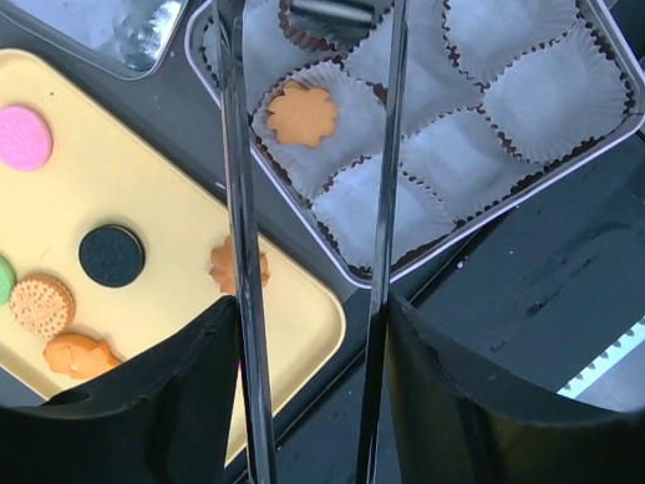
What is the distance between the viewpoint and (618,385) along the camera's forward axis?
33.9 centimetres

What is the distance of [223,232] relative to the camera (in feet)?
1.11

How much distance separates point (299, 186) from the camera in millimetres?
305

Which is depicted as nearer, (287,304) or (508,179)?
(508,179)

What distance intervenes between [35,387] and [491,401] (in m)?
0.41

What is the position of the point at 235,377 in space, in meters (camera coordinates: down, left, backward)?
(0.038, 0.024, -0.135)

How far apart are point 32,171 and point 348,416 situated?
29.1cm

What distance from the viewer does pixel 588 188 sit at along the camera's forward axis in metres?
0.31

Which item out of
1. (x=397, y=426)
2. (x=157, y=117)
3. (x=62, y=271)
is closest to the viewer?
(x=397, y=426)

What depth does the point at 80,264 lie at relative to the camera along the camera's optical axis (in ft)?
1.12

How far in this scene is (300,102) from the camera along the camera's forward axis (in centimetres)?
28.3

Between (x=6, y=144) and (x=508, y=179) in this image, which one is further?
(x=6, y=144)

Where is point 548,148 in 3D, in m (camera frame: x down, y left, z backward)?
(-0.053, -0.127, -0.277)

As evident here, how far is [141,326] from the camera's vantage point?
363 millimetres

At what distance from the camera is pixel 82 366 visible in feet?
1.18

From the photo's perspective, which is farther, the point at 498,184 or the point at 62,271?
the point at 62,271

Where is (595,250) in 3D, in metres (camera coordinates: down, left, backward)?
(0.006, -0.175, -0.315)

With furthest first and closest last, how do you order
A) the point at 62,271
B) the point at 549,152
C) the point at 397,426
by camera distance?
the point at 62,271, the point at 549,152, the point at 397,426

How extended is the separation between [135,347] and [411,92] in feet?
0.89

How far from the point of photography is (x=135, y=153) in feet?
1.07

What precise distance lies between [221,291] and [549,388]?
242 mm

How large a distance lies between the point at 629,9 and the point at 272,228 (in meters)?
0.25

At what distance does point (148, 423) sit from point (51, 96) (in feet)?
1.07
